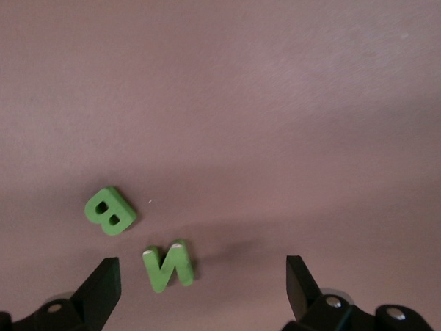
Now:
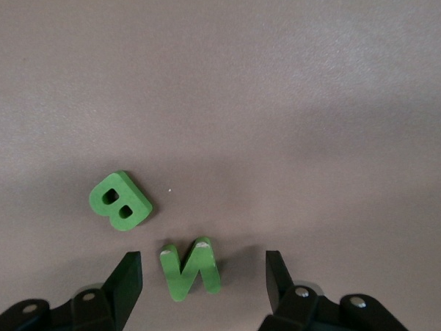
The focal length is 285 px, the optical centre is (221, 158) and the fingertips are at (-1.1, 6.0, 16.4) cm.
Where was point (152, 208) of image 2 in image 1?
[136, 217]
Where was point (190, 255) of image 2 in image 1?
[166, 254]
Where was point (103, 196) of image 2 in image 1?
[95, 207]
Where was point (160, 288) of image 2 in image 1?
[144, 281]
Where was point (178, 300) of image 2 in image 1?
[159, 291]
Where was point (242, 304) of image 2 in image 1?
[219, 294]
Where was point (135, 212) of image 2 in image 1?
[121, 220]
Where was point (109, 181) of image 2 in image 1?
[100, 195]
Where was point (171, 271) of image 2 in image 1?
[152, 268]
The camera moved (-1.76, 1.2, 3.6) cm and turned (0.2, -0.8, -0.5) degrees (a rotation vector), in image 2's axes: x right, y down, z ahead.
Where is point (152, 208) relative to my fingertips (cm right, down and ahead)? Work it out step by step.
In image 1: (136, 217)
Lens distortion: small, but there's too little parallax to triangulate reliably
Depth by eye: about 16.1 cm
Right of the camera = (x - centre x) * depth / focal length = (152 - 221) * 16.1 / 285 = -3.9 cm
Down from the camera = (y - centre y) * depth / focal length = (208 - 158) * 16.1 / 285 = 2.8 cm
Offset = (right, down, depth) - fingertips = (-3.9, 2.8, 16.1) - (-1.1, 6.0, 16.4) = (-2.8, -3.2, -0.3) cm
Would closing now pinch that exact spot? no
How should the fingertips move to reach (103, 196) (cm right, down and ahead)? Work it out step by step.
In image 1: (95, 207)
Lens distortion: small
Without the rotation = (95, 207) rotated by (-0.2, 0.8, 0.5) degrees = (99, 207)
Shift in y = 207 - 196 = 11 px
Pixels from centre = 207 - 158 = 49 px
Depth = (focal length * move down - pixels from centre * move ahead) / shift = (285 * 1.2 - 49 * 3.6) / 11 = (342 - 176.4) / 11 = 165.6 / 11 = 15.1 cm
Right of the camera = (x - centre x) * depth / focal length = (103 - 221) * 15.1 / 285 = -6.3 cm
Down from the camera = (y - centre y) * depth / focal length = (196 - 158) * 15.1 / 285 = 2.0 cm
Offset = (right, down, depth) - fingertips = (-6.3, 2.0, 15.1) - (-1.1, 6.0, 16.4) = (-5.2, -4.0, -1.3) cm
Would closing now pinch that exact spot? no
